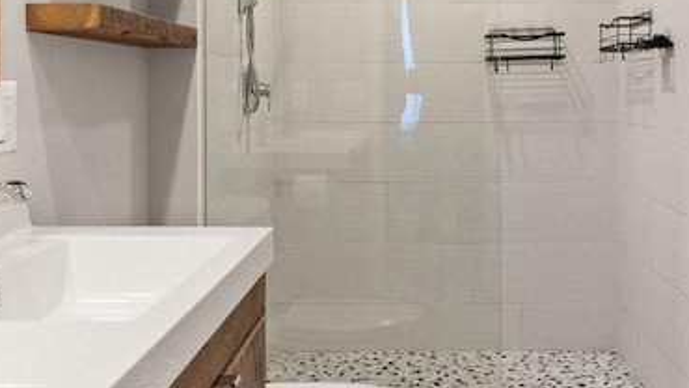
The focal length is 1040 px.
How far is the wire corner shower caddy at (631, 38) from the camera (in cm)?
400.0
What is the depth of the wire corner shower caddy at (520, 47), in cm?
437.5
